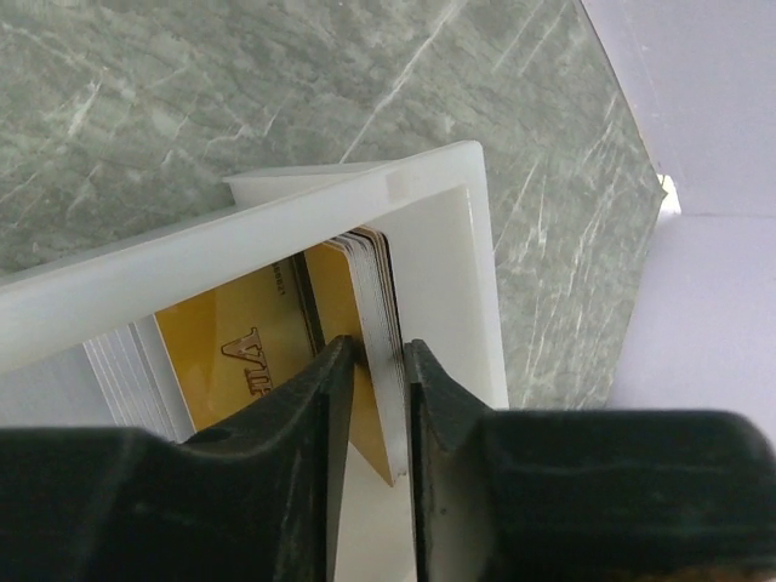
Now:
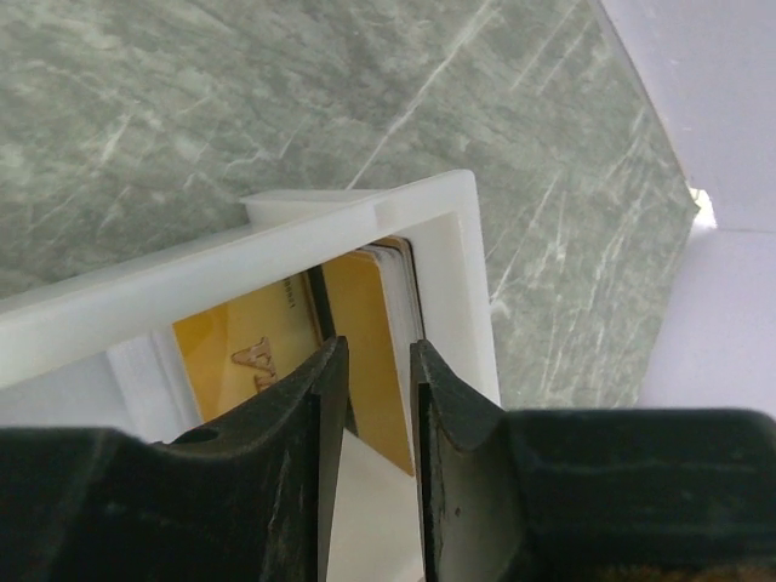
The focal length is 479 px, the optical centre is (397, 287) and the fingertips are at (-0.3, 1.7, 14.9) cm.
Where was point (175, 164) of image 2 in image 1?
[152, 139]
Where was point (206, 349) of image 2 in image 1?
[192, 340]
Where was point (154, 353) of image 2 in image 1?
[136, 345]
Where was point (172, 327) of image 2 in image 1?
[155, 317]
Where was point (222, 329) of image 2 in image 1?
[209, 318]
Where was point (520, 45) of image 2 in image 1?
[502, 24]
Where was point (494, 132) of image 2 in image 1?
[478, 114]
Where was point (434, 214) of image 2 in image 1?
[444, 186]
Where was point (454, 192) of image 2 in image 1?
[463, 163]
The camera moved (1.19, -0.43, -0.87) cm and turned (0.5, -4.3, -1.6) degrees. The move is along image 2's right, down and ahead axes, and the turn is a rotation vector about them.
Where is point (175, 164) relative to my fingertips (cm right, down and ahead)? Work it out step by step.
Match in image 1: (152, 139)
Lens distortion: small
With the camera's turn undone = (152, 139) rotated by (-0.5, 4.3, 1.6) degrees = (200, 142)
Disparity in x = 200 - 175 = 25 px
Pixels from centre = 200 - 397 = -197 px
Depth = (focal length * move right - pixels from centre * move ahead) / disparity = (479 * 1.19 - (-197) * (-0.87)) / 25 = (570.01 - 171.39) / 25 = 398.62 / 25 = 15.9 cm
Right of the camera = (x - centre x) * depth / focal length = (175 - 397) * 15.9 / 479 = -7.4 cm
Down from the camera = (y - centre y) * depth / focal length = (164 - 287) * 15.9 / 479 = -4.1 cm
Offset = (right, down, depth) - fingertips = (-7.4, -4.1, 15.9) - (-0.3, 1.7, 14.9) = (-7.1, -5.8, 1.0) cm
Between the fingers? no
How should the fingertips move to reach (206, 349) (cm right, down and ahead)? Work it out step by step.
Match in image 1: (192, 340)
Lens distortion: small
With the camera's turn undone = (192, 340) rotated by (-0.5, 4.3, 1.6) degrees = (232, 338)
Disparity in x = 232 - 206 = 26 px
Pixels from centre = 232 - 397 = -165 px
Depth = (focal length * move right - pixels from centre * move ahead) / disparity = (479 * 1.19 - (-165) * (-0.87)) / 26 = (570.01 - 143.55) / 26 = 426.46 / 26 = 16.4 cm
Right of the camera = (x - centre x) * depth / focal length = (206 - 397) * 16.4 / 479 = -6.5 cm
Down from the camera = (y - centre y) * depth / focal length = (349 - 287) * 16.4 / 479 = 2.1 cm
Offset = (right, down, depth) - fingertips = (-6.5, 2.1, 16.4) - (-0.3, 1.7, 14.9) = (-6.2, 0.4, 1.5) cm
Between the fingers? no
